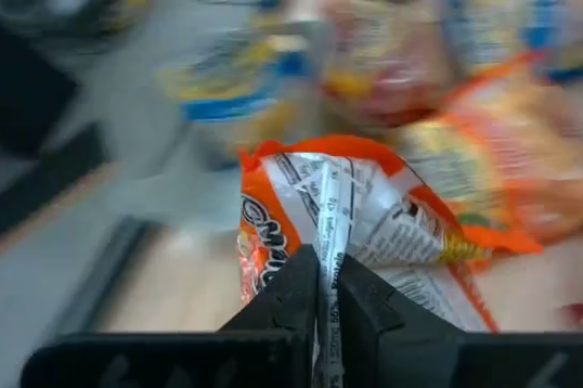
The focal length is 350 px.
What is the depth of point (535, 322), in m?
0.224
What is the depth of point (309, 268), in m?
0.086
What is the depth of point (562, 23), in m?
0.276
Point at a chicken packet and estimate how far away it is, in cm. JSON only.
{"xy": [335, 195], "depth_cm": 10.9}
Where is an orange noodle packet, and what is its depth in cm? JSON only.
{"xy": [502, 156], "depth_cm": 24.0}
